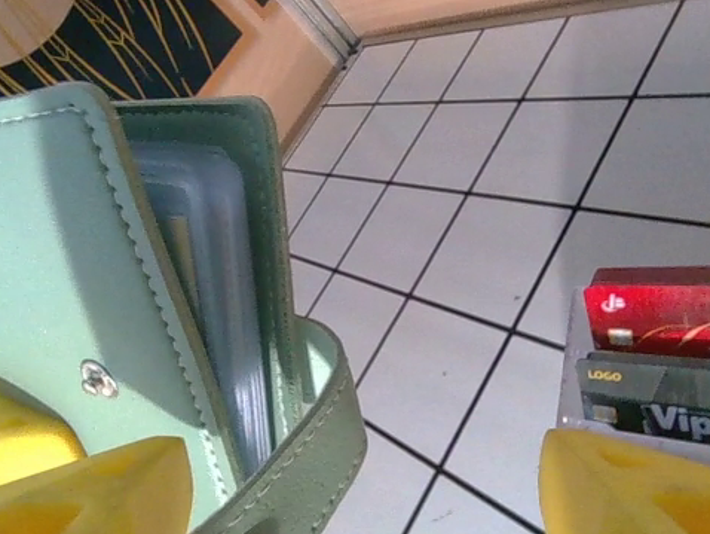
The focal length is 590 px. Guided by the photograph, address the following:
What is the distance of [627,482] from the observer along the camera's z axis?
7.2 cm

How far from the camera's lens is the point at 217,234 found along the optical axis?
93mm

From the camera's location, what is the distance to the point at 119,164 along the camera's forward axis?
3.26 inches

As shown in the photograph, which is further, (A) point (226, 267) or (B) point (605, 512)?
(A) point (226, 267)

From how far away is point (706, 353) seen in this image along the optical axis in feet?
0.850

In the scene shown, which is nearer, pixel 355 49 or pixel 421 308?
pixel 421 308

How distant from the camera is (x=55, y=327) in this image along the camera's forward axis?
10.6 centimetres

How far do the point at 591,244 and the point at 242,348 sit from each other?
33.6 cm

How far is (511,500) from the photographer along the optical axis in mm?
333

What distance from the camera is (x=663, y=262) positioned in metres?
0.350

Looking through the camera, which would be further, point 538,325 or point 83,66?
point 83,66

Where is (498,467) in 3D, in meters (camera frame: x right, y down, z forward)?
(0.084, 0.117, 0.347)

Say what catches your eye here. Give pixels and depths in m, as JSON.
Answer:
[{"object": "dark Vip card", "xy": [691, 412], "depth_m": 0.257}, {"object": "snap strap", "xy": [305, 479], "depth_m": 0.096}, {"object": "card holder", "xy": [8, 271], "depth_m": 0.103}, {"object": "red card", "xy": [698, 316], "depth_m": 0.255}]

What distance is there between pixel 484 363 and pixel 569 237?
104mm

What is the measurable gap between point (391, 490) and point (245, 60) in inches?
23.03

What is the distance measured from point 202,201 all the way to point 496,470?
0.307m

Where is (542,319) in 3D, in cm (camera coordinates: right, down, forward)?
(12.1, 3.3, 38.1)

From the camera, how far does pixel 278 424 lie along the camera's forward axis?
0.371 ft
